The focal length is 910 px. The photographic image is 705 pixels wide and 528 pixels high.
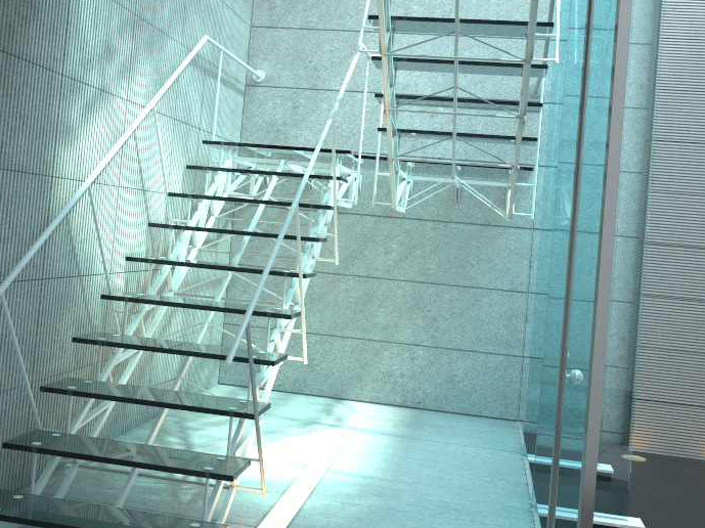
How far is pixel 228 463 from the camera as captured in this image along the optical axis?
318 centimetres

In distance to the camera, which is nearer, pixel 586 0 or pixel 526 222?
pixel 586 0

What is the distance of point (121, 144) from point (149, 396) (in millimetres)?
1143

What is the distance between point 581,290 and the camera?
2577 mm

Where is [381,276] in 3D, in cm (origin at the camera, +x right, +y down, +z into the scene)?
(18, 8, 595)

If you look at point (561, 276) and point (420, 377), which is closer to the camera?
point (561, 276)

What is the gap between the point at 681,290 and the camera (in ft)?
18.1

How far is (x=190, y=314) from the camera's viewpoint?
5.39m

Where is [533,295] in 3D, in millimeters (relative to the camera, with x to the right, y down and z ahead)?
(988, 166, 5042)

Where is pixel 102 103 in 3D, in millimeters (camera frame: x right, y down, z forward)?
(-1088, -696, 3868)

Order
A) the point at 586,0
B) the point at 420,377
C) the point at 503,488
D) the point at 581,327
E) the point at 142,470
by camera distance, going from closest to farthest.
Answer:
the point at 581,327
the point at 586,0
the point at 142,470
the point at 503,488
the point at 420,377

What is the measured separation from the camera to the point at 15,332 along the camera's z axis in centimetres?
335

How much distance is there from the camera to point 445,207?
19.3 feet

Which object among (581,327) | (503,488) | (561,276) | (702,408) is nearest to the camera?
(581,327)

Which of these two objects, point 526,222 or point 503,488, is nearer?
point 503,488

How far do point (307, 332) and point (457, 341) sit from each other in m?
0.98

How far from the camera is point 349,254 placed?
5973mm

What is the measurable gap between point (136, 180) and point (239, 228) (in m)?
1.76

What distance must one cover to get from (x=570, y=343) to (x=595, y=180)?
0.57 m

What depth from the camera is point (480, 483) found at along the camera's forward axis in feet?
14.1

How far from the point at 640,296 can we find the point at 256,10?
11.1 feet

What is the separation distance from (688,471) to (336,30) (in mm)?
3414

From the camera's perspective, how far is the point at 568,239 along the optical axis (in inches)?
124
